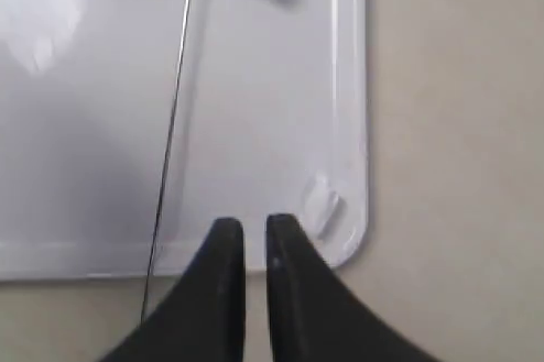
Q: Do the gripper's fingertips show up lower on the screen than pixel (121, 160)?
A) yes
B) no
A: A)
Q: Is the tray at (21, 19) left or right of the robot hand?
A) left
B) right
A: A)
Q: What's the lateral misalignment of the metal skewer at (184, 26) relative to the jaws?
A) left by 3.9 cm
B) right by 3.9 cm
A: A)
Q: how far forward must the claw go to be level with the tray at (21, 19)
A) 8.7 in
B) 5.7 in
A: A)
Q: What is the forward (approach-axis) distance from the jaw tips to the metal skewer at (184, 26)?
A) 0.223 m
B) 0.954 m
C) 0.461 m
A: A)
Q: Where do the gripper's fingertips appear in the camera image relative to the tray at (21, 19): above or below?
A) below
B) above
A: A)
